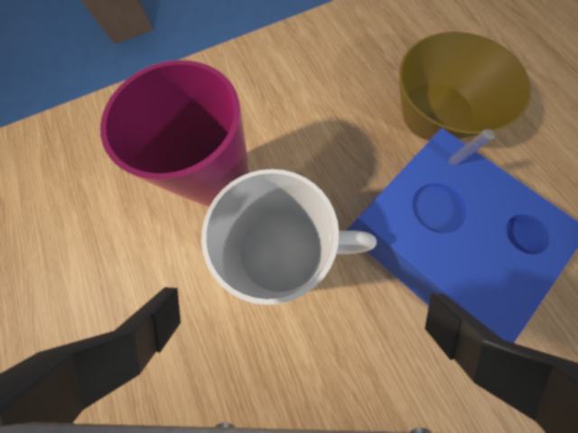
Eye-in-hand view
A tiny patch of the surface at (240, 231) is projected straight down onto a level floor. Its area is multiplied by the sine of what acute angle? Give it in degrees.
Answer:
1 deg
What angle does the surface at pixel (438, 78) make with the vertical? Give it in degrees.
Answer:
28 deg
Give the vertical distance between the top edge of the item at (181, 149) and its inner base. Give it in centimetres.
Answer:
11.6 centimetres
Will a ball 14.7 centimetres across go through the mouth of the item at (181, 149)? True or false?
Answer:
False
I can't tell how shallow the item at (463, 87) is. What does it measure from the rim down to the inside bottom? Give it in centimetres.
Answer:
4.5 centimetres
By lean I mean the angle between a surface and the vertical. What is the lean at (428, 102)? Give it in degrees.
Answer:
90 deg
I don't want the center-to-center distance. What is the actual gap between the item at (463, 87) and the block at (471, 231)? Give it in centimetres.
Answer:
0.5 centimetres
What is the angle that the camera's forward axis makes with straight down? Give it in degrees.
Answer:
16 deg
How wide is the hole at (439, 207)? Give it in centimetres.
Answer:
4.5 centimetres
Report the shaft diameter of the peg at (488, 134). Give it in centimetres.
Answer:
0.9 centimetres
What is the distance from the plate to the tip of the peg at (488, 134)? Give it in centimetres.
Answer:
3.9 centimetres
